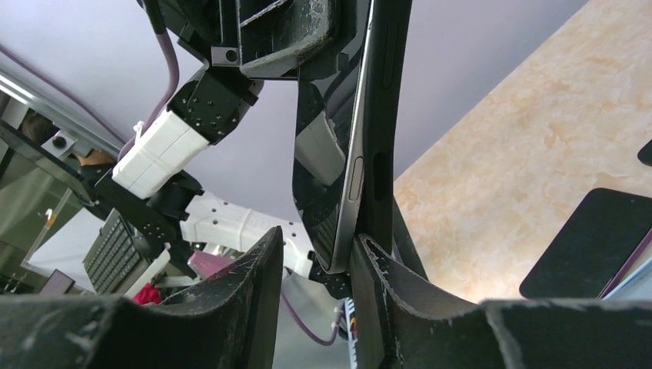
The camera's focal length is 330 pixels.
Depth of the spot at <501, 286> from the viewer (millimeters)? 392 millimeters
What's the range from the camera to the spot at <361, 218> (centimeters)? 12.3 centimeters
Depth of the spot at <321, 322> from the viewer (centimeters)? 62.9 centimeters
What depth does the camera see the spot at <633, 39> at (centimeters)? 44.9 centimeters
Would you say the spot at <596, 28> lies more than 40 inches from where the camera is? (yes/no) no
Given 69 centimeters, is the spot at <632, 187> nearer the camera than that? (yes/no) yes
